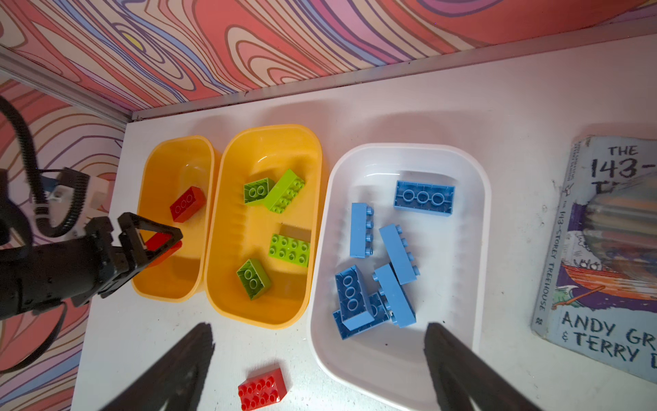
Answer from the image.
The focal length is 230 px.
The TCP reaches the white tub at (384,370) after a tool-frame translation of 3.2 inches right, 7.4 inches down and 3.6 inches forward.
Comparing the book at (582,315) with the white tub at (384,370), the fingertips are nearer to the white tub.
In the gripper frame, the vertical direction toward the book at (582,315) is down.
